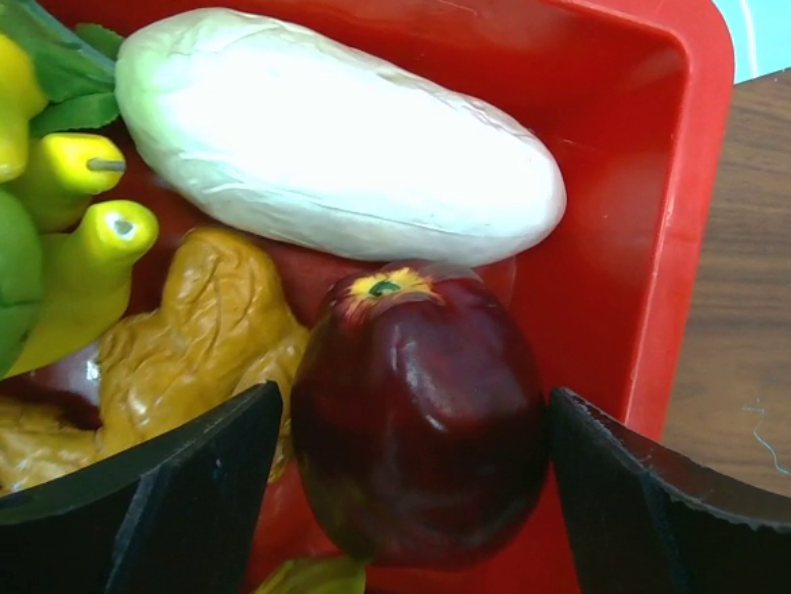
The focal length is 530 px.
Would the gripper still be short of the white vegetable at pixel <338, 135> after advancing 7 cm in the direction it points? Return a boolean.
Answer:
false
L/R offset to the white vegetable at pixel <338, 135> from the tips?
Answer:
left by 1.7 cm
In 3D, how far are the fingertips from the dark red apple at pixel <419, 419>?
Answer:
~3.3 cm
